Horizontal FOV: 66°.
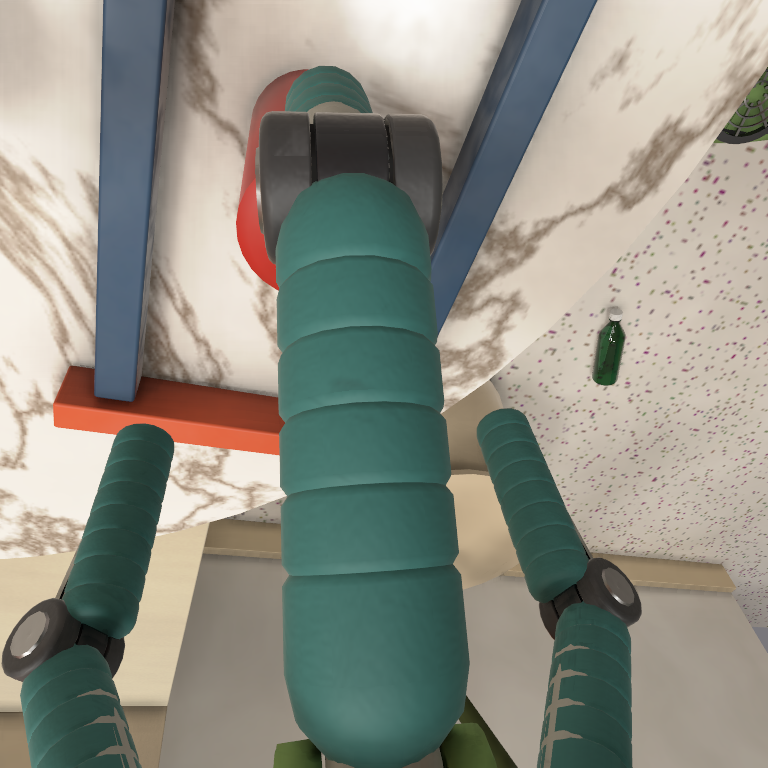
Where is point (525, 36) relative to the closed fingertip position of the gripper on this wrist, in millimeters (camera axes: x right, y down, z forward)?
(70, -139, 113)

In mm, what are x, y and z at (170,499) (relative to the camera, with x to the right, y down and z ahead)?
(-162, 88, 447)

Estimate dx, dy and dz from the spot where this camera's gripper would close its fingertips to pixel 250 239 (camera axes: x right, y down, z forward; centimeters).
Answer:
(-3.4, -4.5, 7.2)

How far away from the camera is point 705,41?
27.5 cm

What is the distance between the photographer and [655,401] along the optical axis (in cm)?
158.0

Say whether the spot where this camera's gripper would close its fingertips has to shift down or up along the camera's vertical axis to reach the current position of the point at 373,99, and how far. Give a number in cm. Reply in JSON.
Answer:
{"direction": "up", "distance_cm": 12.8}

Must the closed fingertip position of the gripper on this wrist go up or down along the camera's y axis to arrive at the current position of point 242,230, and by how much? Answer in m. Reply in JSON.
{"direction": "up", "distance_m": 0.048}

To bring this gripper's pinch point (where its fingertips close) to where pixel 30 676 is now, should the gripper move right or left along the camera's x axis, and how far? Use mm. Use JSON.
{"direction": "left", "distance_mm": 48}

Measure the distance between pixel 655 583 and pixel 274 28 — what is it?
2240mm

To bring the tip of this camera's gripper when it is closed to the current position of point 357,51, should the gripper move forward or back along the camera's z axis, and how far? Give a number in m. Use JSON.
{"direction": "forward", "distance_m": 0.130}

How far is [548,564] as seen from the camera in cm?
11.9

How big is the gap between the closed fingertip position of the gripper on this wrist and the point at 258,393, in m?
0.266

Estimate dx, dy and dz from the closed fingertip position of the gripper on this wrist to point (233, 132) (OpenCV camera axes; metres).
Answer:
(-0.059, -0.113, 0.146)

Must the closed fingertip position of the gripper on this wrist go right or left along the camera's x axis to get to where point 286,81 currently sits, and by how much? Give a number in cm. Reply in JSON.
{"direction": "left", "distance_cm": 3.0}

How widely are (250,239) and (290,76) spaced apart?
100mm

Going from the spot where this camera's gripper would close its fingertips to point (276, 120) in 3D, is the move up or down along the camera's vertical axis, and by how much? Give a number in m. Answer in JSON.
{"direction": "up", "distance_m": 0.018}

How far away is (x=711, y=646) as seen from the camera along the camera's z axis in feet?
6.438

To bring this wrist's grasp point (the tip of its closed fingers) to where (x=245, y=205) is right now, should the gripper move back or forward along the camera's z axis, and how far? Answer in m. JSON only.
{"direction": "forward", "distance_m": 0.066}

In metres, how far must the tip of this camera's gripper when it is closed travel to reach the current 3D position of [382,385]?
0.088

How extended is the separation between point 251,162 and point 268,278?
4.1 centimetres
